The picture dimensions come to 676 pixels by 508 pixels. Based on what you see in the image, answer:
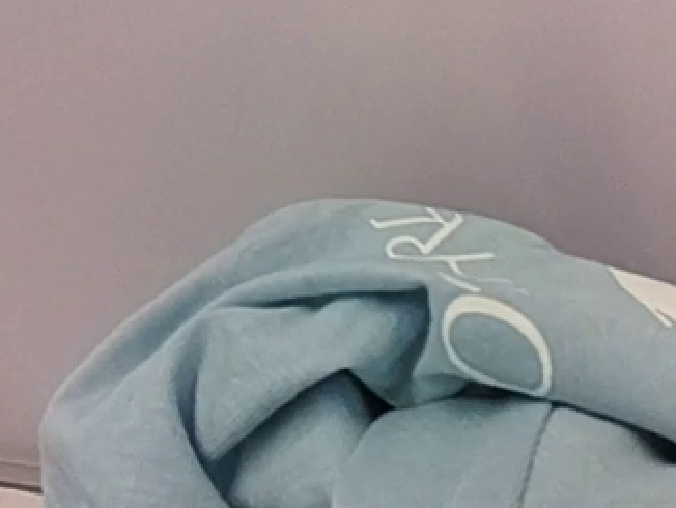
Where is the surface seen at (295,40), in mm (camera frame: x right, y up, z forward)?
(-19, 91, 297)

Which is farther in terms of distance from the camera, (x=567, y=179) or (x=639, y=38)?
(x=567, y=179)

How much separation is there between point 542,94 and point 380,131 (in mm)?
76

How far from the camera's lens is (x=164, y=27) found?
0.980ft

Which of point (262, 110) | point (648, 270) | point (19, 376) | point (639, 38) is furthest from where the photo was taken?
point (19, 376)

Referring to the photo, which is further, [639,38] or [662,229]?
[662,229]

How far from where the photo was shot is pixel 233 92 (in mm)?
319

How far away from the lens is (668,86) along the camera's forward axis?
0.286 metres

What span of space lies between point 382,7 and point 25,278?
11.54 inches

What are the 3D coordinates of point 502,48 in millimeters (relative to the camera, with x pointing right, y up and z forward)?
(69, 86, 287)

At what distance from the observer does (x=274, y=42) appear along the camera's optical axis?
29.9cm

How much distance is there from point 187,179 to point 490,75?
16.1cm

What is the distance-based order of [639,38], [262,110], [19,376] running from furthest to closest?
[19,376] > [262,110] > [639,38]

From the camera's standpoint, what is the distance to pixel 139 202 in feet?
1.229

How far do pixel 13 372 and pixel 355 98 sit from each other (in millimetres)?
370

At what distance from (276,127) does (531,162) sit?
4.76 inches

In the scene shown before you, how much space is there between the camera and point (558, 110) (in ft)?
0.996

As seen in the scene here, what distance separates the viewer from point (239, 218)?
37.4 cm

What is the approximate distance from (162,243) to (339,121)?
0.437ft

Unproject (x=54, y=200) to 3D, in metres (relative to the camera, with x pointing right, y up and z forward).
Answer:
(-0.160, 0.030, 0.382)

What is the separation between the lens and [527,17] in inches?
10.80

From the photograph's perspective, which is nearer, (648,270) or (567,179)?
(567,179)

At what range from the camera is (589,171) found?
32.5 cm
